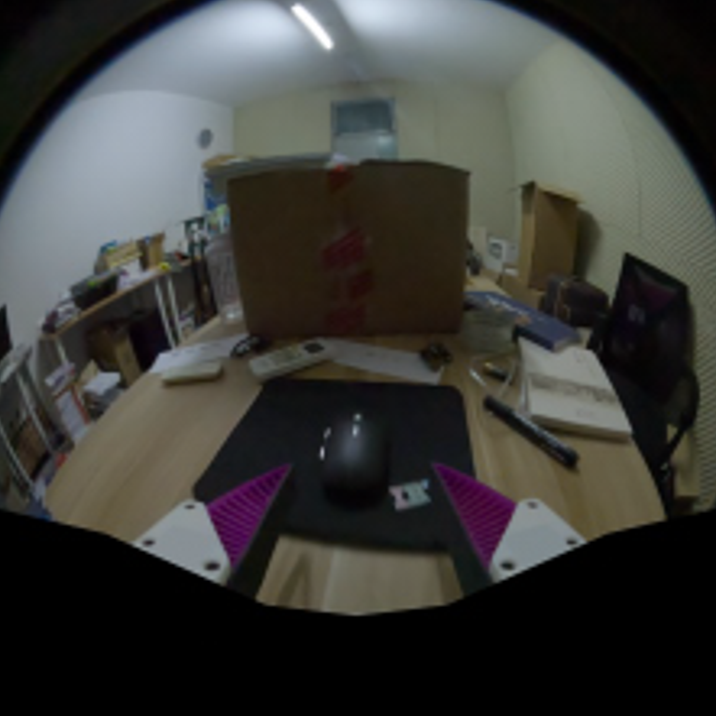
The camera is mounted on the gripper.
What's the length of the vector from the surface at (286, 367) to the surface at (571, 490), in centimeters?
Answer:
40.1 centimeters
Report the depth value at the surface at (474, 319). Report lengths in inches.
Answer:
18.4 inches
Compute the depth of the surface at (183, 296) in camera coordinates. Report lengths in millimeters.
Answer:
2595 millimeters
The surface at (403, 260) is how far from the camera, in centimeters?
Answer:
45.5 centimeters
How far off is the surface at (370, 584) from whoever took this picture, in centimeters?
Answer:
15.3 centimeters
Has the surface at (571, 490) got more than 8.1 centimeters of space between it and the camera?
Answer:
yep
